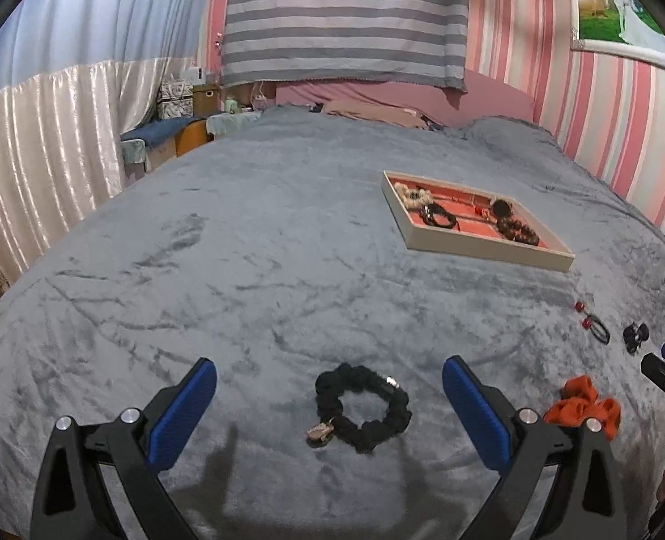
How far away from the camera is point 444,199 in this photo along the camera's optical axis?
0.523 meters

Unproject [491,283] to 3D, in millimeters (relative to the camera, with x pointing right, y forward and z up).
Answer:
(198, 304, -16)

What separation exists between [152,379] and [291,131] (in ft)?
3.210

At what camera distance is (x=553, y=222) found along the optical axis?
0.556 metres

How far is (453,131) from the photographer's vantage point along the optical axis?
1.548 meters

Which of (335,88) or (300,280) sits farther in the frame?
(335,88)

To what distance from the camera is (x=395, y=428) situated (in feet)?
0.509

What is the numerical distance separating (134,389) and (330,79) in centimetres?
202.7

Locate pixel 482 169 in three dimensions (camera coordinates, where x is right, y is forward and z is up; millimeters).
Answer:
(544, 853, 367)

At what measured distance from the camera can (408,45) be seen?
1376mm

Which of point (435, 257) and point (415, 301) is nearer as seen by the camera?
point (415, 301)

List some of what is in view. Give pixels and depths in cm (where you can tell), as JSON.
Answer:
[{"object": "orange scrunchie", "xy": [582, 406]}, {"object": "grey blanket", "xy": [238, 274], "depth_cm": 27.4}, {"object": "black scrunchie", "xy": [363, 406], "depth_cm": 17.7}]

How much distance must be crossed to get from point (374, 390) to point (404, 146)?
3.049ft

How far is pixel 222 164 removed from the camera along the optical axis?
0.569 metres

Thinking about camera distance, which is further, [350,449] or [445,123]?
[445,123]

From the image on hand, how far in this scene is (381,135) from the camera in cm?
104.7

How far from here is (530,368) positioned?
204 millimetres

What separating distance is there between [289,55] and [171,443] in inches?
82.87
